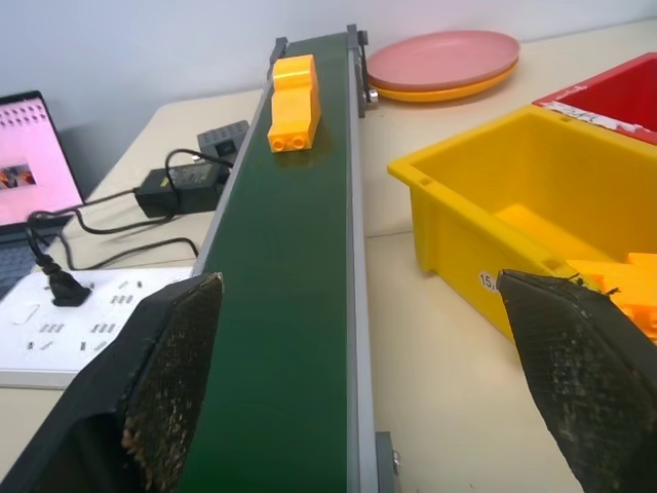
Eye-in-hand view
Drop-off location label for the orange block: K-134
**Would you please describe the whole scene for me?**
A green conveyor belt with an orange toy block on it runs between two dark gripper fingers. To the right are yellow and red bins and some stacked plates, with more orange pieces in the yellow bin. To the left are a laptop, a black power adapter with cables, and a white power strip.

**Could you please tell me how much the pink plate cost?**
I'm afraid the photo can't show what the plate cost.

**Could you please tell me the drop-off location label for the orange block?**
K-134

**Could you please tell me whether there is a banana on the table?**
No, there isn't.

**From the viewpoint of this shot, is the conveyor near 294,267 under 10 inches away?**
yes

